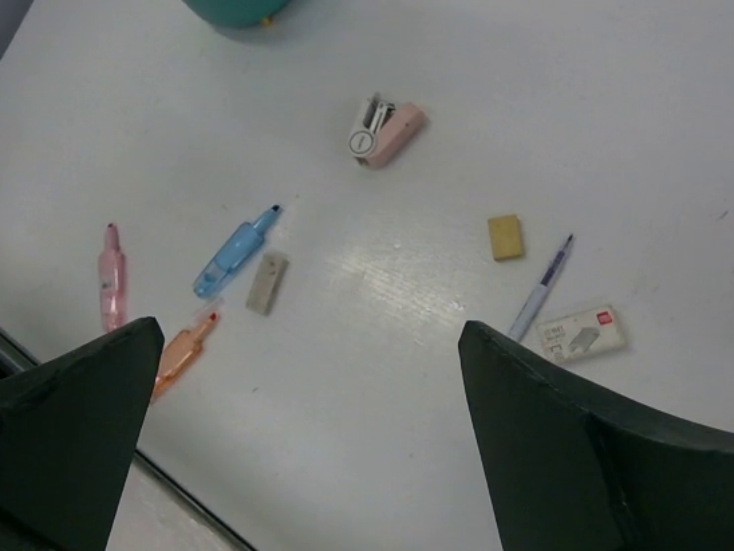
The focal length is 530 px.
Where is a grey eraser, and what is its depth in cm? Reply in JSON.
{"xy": [272, 267], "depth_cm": 47.3}
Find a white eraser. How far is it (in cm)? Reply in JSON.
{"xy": [585, 334], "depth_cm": 36.9}
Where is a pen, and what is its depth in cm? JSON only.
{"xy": [535, 302], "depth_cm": 39.5}
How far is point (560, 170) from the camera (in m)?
0.411
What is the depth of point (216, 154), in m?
0.533
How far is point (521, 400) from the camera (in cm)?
10.2
